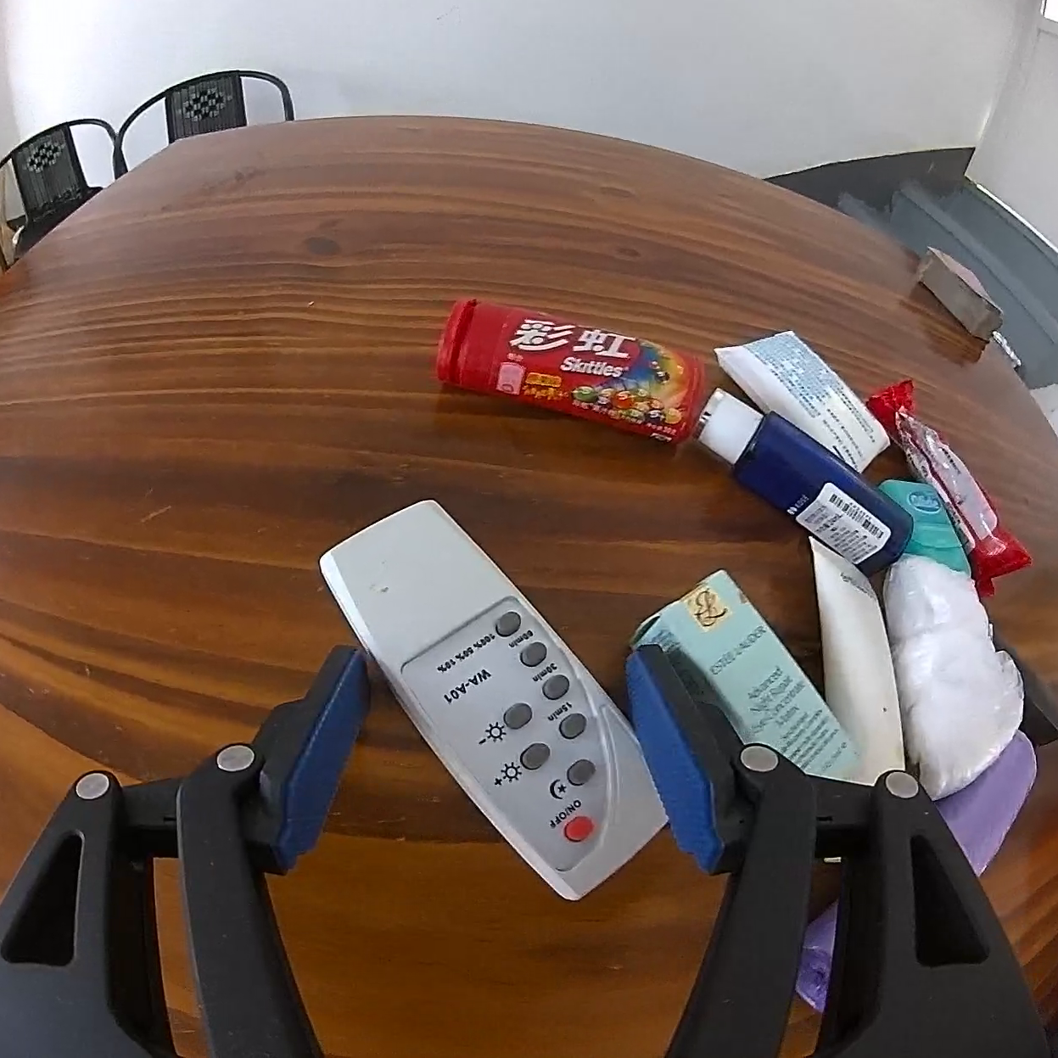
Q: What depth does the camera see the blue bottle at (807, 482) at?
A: Maybe 14.9 cm.
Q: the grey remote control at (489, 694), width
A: My estimate is 4.0 cm.
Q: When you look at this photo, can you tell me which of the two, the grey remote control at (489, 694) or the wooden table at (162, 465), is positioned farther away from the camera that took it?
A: I think the wooden table.
